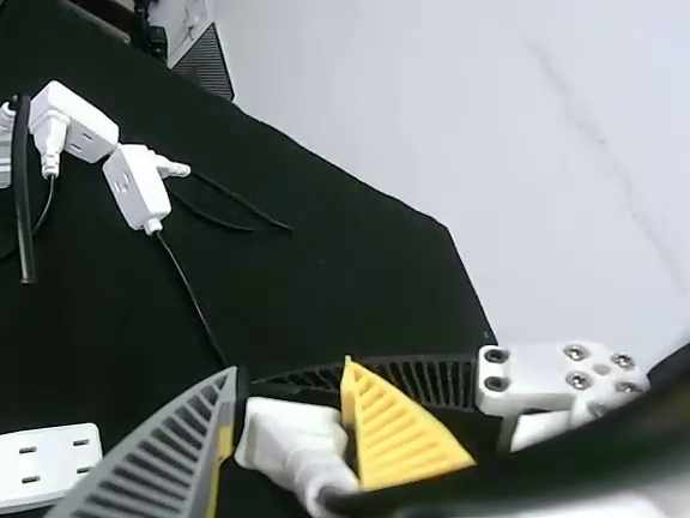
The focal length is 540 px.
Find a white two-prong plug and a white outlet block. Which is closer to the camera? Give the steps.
White two-prong plug: pixel (283, 441), depth ≈ 10.3 cm
White outlet block: pixel (26, 467), depth ≈ 22.2 cm
Compare the depths: 10.3 < 22.2
Closer: white two-prong plug
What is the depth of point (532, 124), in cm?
76.6
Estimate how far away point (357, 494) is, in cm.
8.7
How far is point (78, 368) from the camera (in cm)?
26.4
